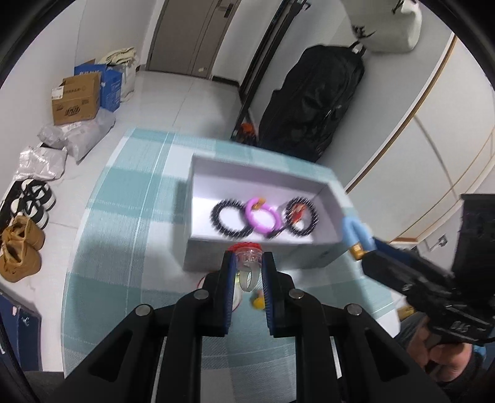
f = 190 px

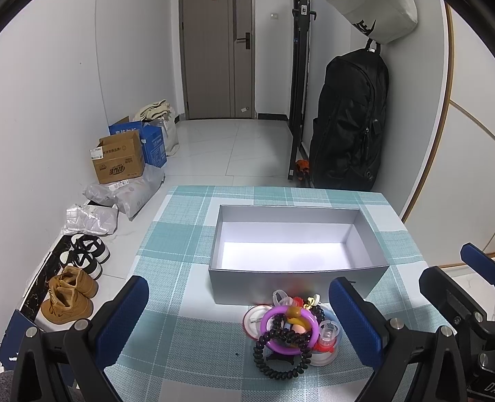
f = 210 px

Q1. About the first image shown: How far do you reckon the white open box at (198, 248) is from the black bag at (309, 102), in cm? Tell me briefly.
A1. Roughly 47.4 cm in a straight line.

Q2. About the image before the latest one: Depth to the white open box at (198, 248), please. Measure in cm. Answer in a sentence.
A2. It's about 13.5 cm away.

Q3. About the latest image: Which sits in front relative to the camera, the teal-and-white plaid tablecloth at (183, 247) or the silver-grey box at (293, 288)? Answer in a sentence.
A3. The silver-grey box is closer.

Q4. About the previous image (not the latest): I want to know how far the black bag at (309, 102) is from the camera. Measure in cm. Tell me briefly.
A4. About 42.7 cm.

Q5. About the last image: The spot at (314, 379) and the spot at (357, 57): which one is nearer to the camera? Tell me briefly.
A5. Looks like the spot at (314, 379).

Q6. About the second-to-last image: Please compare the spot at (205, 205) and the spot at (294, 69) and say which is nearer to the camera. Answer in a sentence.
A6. The spot at (205, 205) is closest.

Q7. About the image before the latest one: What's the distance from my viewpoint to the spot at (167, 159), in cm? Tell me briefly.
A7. 24.9 cm.

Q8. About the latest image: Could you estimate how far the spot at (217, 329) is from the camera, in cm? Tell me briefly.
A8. Approximately 18.2 cm.

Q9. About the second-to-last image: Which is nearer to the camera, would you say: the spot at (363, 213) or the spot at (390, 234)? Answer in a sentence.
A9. The spot at (363, 213) is closest.

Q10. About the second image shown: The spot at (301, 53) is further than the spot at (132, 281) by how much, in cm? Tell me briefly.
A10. Approximately 71.2 cm.

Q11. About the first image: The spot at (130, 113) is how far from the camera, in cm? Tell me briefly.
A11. Somewhere near 98.2 cm.

